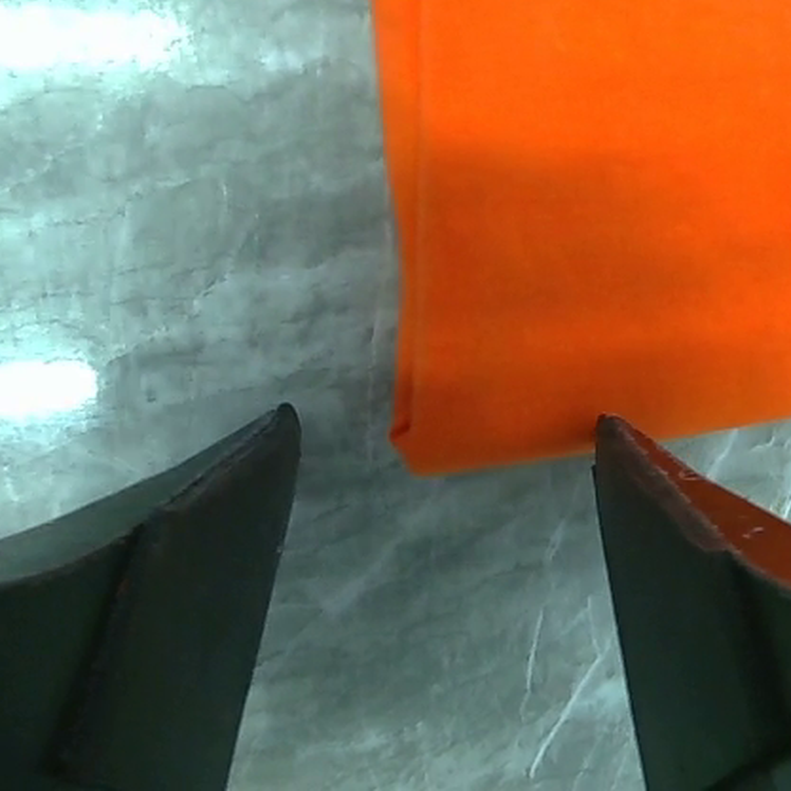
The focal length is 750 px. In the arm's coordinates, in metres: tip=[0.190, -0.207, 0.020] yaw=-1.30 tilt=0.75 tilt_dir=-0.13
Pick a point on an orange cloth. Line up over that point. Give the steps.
Orange cloth: at (733, 145)
Spot straight below the gripper: (433, 419)
Offset right in the image: about 0.064 m
Offset up in the image: about 0.057 m
Image right, in the arm's axes = (cos(yaw), sin(yaw)) = (cos(-1.30), sin(-1.30)) = (0.267, -0.964)
Image up, in the arm's axes = (-sin(yaw), cos(yaw)) = (0.964, 0.267)
Move = offset right * image right + offset up * image up = 0.064 * (0.267, -0.964) + 0.057 * (0.964, 0.267) = (0.072, -0.046) m
New position = tip + move = (0.190, -0.207) + (0.072, -0.046) = (0.262, -0.253) m
Length of the move = sqrt(0.072^2 + (-0.046)^2) = 0.085 m
Lined up before moving (within 0.02 m)? 0.085 >= 0.02, so no
